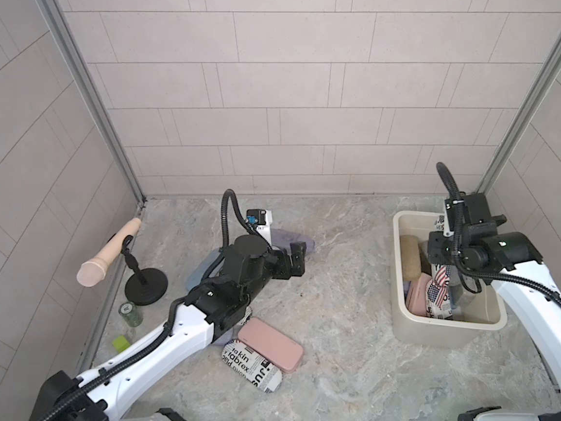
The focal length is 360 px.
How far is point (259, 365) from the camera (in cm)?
82.3
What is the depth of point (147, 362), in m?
0.459
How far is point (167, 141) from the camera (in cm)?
109.4
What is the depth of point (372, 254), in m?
1.080
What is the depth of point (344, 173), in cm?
119.7
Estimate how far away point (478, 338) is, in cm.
90.6
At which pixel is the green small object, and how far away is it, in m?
(132, 315), 0.875 m
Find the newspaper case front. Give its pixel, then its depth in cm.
(265, 377), 81.3 cm
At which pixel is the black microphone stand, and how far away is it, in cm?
(143, 288), 96.5 cm
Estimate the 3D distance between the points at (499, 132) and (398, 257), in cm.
54.8
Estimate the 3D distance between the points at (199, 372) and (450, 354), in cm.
60.9
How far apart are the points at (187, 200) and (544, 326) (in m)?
1.045
